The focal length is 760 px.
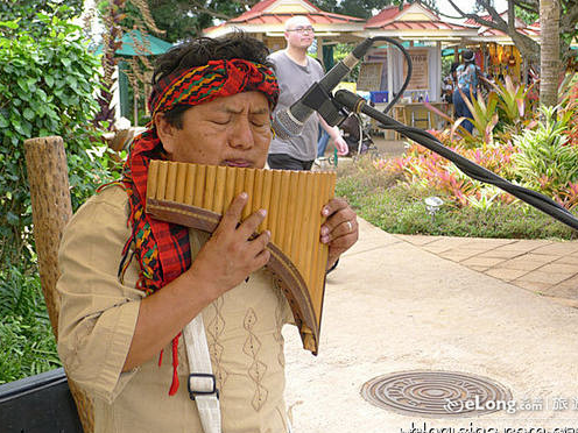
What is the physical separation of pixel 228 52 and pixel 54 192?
1658mm

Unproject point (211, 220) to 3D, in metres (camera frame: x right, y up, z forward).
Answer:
(-0.15, -0.01, 1.44)

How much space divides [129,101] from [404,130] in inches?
677

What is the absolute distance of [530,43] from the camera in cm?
1230

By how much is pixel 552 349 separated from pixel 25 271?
3037mm

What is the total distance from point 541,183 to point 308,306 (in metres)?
6.93

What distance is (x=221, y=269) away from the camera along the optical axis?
4.58ft

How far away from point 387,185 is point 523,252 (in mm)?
3857

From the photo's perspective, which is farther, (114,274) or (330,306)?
(330,306)

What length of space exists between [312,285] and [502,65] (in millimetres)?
20422

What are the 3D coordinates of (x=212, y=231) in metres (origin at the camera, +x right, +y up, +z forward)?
(-0.15, -0.03, 1.45)

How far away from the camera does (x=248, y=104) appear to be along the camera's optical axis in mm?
1580

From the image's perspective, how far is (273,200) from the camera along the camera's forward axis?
1492mm

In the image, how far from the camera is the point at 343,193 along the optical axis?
394 inches

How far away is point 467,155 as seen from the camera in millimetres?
9176

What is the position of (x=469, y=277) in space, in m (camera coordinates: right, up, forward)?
(1.37, -0.47, 5.75)

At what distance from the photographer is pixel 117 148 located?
565 centimetres

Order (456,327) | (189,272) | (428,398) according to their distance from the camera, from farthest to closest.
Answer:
(456,327), (428,398), (189,272)

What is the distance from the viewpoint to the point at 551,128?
27.8 ft

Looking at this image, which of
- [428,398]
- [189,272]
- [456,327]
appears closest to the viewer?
[189,272]

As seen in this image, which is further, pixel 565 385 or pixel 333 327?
pixel 333 327

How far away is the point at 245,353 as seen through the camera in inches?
60.9

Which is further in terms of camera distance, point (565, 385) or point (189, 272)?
point (565, 385)
